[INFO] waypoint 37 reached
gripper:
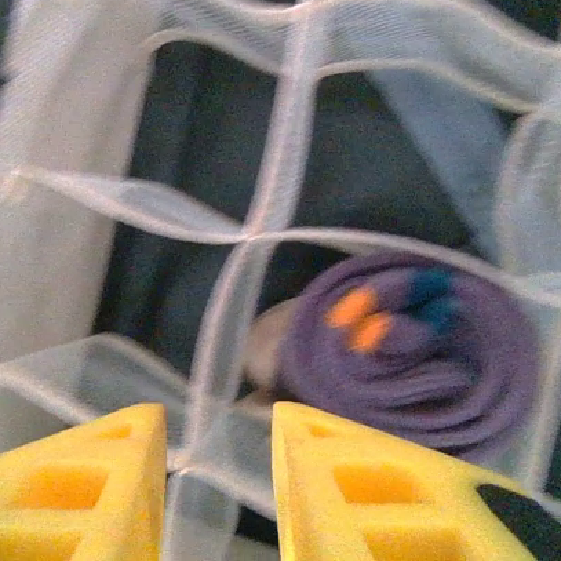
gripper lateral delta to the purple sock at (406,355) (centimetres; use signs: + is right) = 4.5
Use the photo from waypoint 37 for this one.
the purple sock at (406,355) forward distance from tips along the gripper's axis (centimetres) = 3.6
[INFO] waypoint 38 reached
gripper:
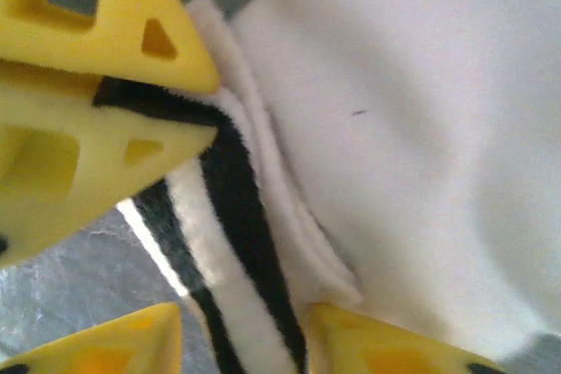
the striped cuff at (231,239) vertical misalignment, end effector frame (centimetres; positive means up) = 3.0
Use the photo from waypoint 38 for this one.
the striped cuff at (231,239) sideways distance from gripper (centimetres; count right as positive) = -0.3
